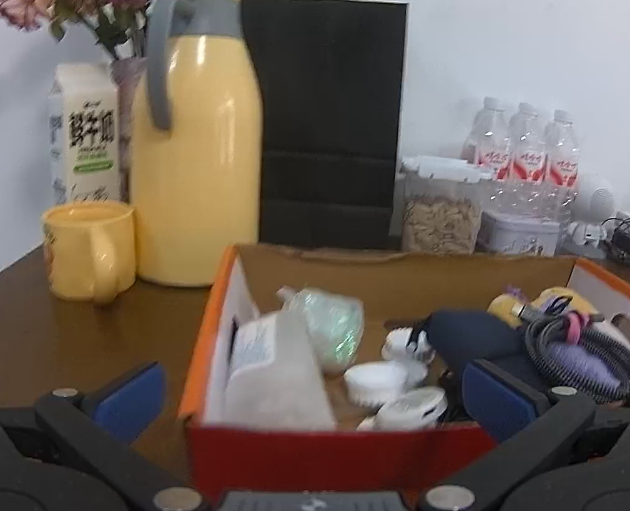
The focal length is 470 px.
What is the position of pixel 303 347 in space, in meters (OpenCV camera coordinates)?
(-0.006, 0.047, 0.234)

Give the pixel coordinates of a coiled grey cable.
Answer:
(569, 338)

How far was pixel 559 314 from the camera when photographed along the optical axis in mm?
275

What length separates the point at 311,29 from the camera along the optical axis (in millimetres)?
530

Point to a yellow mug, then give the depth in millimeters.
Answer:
[88, 251], 385 millimeters

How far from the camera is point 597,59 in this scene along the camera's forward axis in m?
0.640

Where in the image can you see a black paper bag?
(328, 113)

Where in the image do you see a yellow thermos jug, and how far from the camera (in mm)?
(194, 145), 420 mm

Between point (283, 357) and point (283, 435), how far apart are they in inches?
2.36

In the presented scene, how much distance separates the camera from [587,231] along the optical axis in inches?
26.96

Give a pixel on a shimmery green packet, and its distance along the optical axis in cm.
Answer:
[328, 326], 29.7 cm

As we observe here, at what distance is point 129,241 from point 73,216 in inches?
3.04

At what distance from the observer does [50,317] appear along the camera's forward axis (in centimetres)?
37.0

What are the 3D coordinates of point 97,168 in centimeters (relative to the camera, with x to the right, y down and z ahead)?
(-26.0, -10.4, 50.8)

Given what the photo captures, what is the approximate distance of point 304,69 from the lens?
0.545 metres

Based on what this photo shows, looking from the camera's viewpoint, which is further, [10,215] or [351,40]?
[10,215]

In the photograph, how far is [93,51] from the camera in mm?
615

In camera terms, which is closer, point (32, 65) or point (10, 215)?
point (32, 65)

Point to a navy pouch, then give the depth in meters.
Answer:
(475, 332), 0.271 meters

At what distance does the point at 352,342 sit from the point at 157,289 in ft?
0.769

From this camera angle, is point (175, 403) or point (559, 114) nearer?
point (175, 403)

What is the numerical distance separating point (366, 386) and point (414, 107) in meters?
0.502

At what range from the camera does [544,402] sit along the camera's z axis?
0.317 ft
